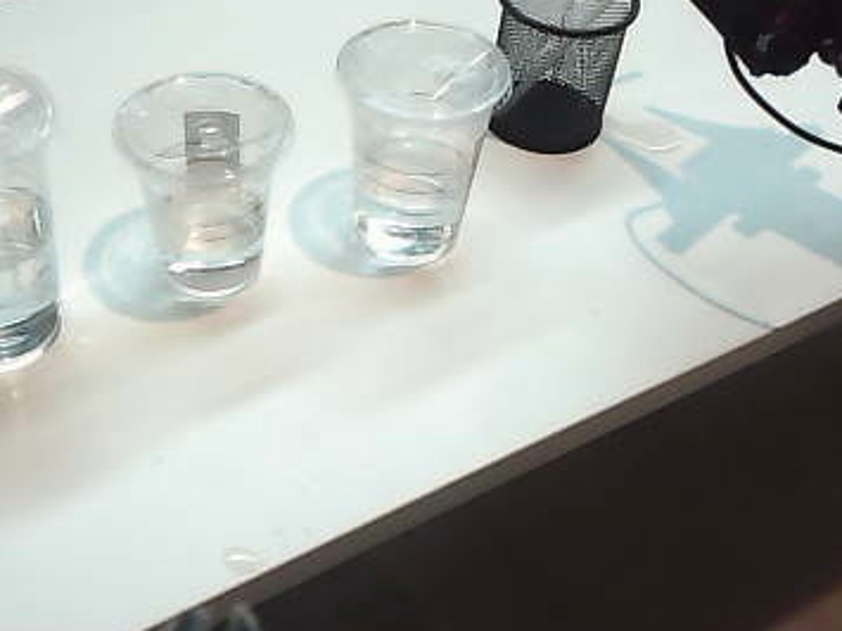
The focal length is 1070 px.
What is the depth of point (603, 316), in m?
0.627
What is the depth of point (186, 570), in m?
0.500
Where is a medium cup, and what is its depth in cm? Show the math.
Pixel: (425, 81)
Endpoints: (418, 23), (443, 254)
Size in the image = √((443 - 418)² + (254 - 23)²) = 232 px
True size ≈ 13.9 cm
Depth = focal length × true size / size in the image = 1070 × 13.9 / 232 = 64.1 cm
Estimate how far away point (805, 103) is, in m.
0.787
